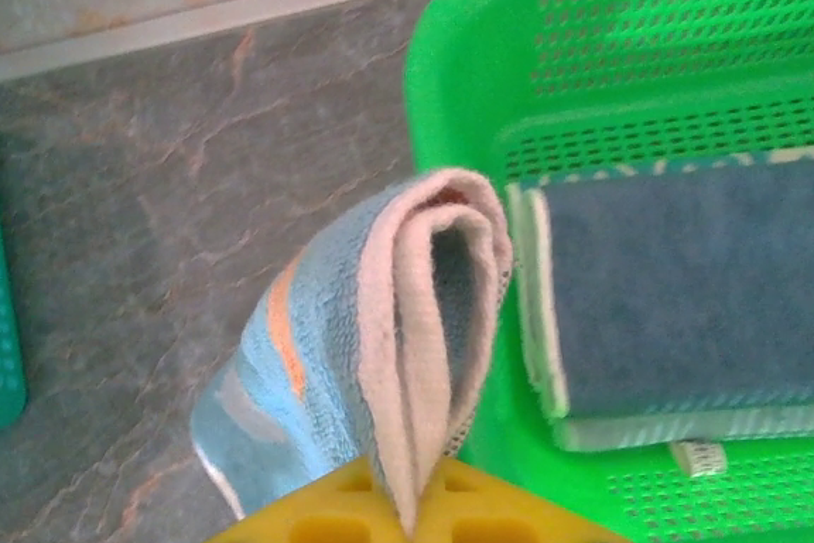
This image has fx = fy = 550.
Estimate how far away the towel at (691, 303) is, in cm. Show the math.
Physical size ~ 13.7 cm
Edge pixels: (683, 160), (700, 438)
Apparent size = sqrt((700 - 683)**2 + (438 - 160)**2) = 279 px
Depth = focal length * physical size / apparent size = 550 * 13.7 / 279 = 27.0 cm
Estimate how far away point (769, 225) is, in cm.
26.3
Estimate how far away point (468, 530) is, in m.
0.07
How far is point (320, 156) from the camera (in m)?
0.33
